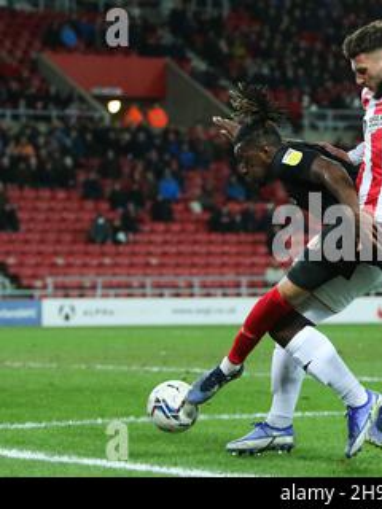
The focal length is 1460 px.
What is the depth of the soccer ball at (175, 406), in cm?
835.2
